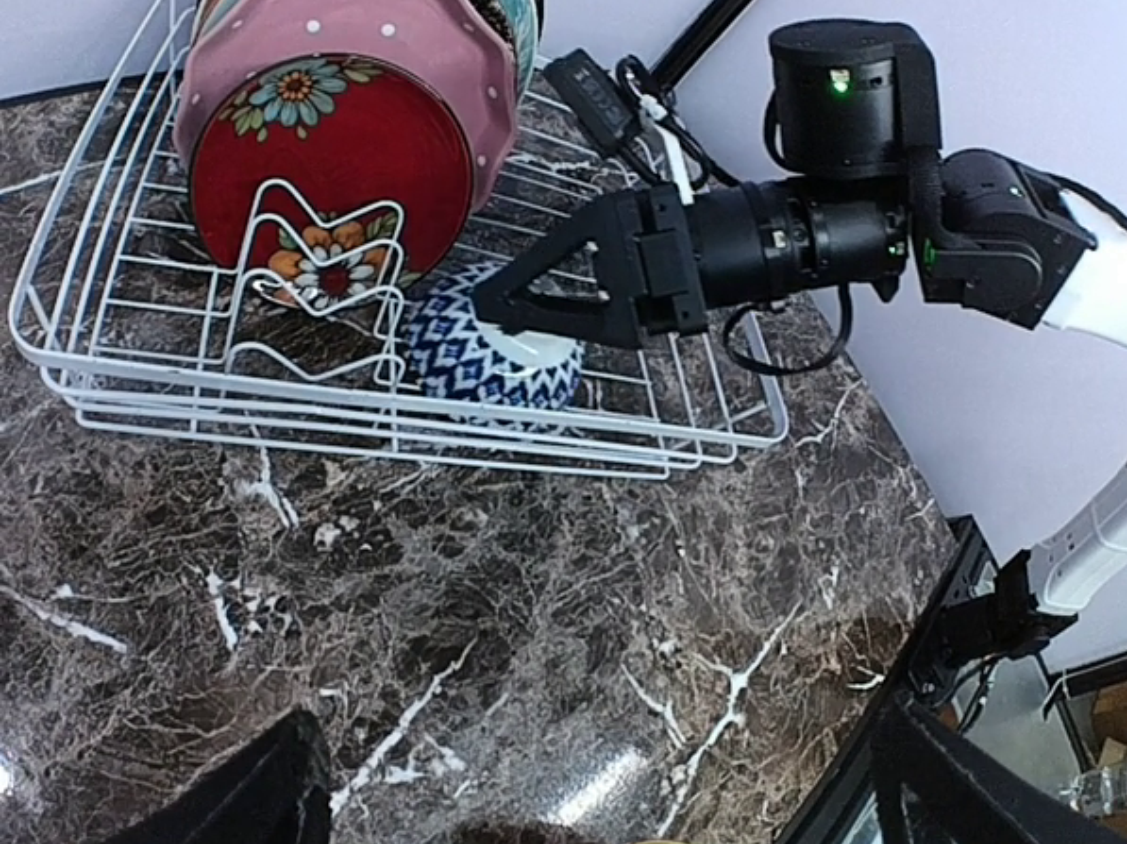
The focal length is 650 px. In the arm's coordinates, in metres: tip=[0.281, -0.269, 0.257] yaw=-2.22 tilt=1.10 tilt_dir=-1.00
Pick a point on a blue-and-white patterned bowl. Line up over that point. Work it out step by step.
Blue-and-white patterned bowl: pixel (463, 361)
Where the gripper would land: (324, 753)
Error right in the image ≈ 0.036 m
Error up in the image ≈ 0.208 m
Image right, in the arm's axes = (cos(yaw), sin(yaw)) = (cos(-2.22), sin(-2.22)) = (-0.605, -0.797)
Image up, in the arm's axes = (-sin(yaw), cos(yaw)) = (0.797, -0.605)
Move = error right × image right + error up × image up = 0.036 × (-0.605, -0.797) + 0.208 × (0.797, -0.605) = (0.144, -0.155) m
New position = tip + move = (0.281, -0.269) + (0.144, -0.155) = (0.425, -0.424) m
Length of the move = √(0.144² + (-0.155)²) = 0.212 m
Lined up before moving (within 0.02 m)? 0.212 ≥ 0.02, so no
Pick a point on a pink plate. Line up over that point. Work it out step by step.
Pink plate: pixel (350, 6)
Where the gripper would land: (324, 753)
Error right in the image ≈ -0.097 m (measured parallel to the ground, though from here the point appears right of the landing spot)
Error up in the image ≈ 0.323 m
Image right, in the arm's axes = (cos(yaw), sin(yaw)) = (cos(-2.22), sin(-2.22)) = (-0.605, -0.797)
Image up, in the arm's axes = (-sin(yaw), cos(yaw)) = (0.797, -0.605)
Move = error right × image right + error up × image up = -0.097 × (-0.605, -0.797) + 0.323 × (0.797, -0.605) = (0.316, -0.118) m
New position = tip + move = (0.281, -0.269) + (0.316, -0.118) = (0.597, -0.387) m
Length of the move = √(0.316² + (-0.118)²) = 0.337 m
Lined up before moving (within 0.02 m)? 0.337 ≥ 0.02, so no
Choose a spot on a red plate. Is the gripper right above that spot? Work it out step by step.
Red plate: pixel (342, 125)
Where the gripper would land: (324, 753)
Error right in the image ≈ -0.072 m (measured parallel to the ground, though from here the point appears right of the landing spot)
Error up in the image ≈ 0.284 m
Image right, in the arm's axes = (cos(yaw), sin(yaw)) = (cos(-2.22), sin(-2.22)) = (-0.605, -0.797)
Image up, in the arm's axes = (-sin(yaw), cos(yaw)) = (0.797, -0.605)
Move = error right × image right + error up × image up = -0.072 × (-0.605, -0.797) + 0.284 × (0.797, -0.605) = (0.270, -0.114) m
New position = tip + move = (0.281, -0.269) + (0.270, -0.114) = (0.551, -0.383) m
Length of the move = √(0.270² + (-0.114)²) = 0.293 m
Lined up (within 0.02 m)? 0.293 ≥ 0.02, so no
